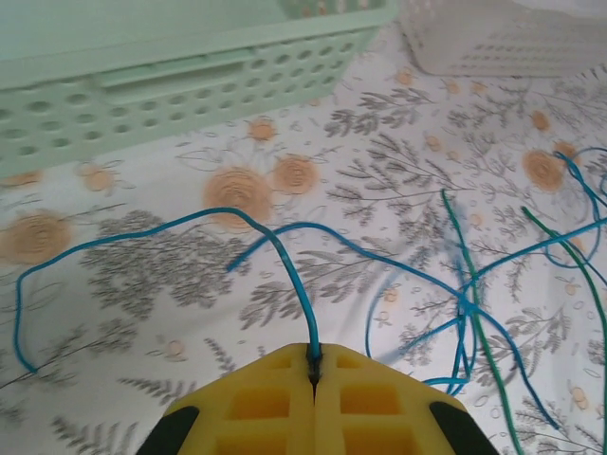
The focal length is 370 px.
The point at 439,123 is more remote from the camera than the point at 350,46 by 0.077 m.
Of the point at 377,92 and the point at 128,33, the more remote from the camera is the point at 377,92.
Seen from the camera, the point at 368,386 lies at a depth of 0.070 m.
